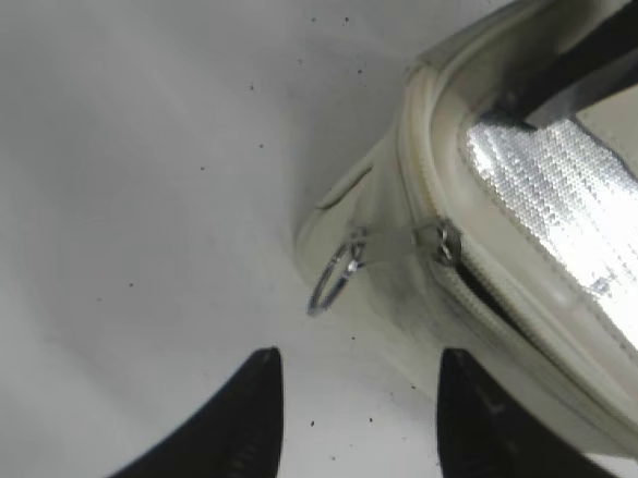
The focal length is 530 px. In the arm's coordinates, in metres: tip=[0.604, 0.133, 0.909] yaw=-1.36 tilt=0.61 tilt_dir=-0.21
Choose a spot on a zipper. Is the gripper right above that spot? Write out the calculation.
Zipper: at (480, 292)
Spot straight below the gripper: (271, 370)
Offset right in the image ≈ 0.032 m
Offset up in the image ≈ 0.026 m
Image right, in the arm's axes = (cos(yaw), sin(yaw)) = (cos(-1.36), sin(-1.36)) = (0.209, -0.978)
Image up, in the arm's axes = (-sin(yaw), cos(yaw)) = (0.978, 0.209)
Move = offset right × image right + offset up × image up = 0.032 × (0.209, -0.978) + 0.026 × (0.978, 0.209) = (0.032, -0.026) m
Goal = tip + move = (0.604, 0.133) + (0.032, -0.026) = (0.636, 0.107) m
Length of the move = √(0.032² + (-0.026)²) = 0.041 m
Lined up (within 0.02 m)? 0.041 ≥ 0.02, so no
